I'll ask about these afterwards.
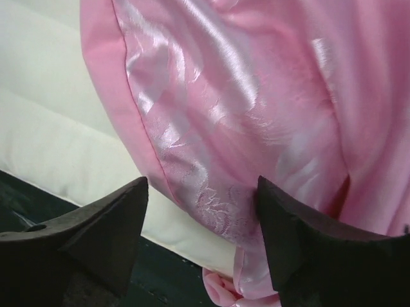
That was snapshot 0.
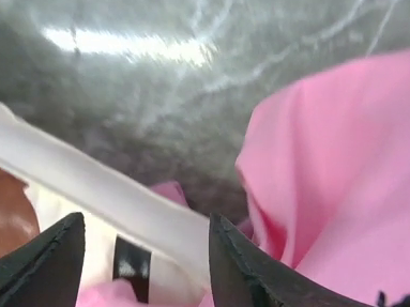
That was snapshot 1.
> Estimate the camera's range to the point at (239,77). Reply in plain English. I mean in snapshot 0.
Roughly 6.0 in.
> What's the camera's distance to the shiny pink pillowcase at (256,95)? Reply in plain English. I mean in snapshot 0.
Maybe 6.0 in.
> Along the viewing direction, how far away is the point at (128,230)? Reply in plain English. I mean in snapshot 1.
It's 7.8 in away.
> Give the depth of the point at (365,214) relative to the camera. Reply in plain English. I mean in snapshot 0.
6.1 in.
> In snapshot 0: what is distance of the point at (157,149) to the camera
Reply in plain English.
I'd estimate 6.0 in.
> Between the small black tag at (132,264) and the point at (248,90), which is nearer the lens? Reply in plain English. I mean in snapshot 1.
That would be the small black tag at (132,264).
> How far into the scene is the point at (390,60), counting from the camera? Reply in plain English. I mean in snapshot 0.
The depth is 5.6 in.
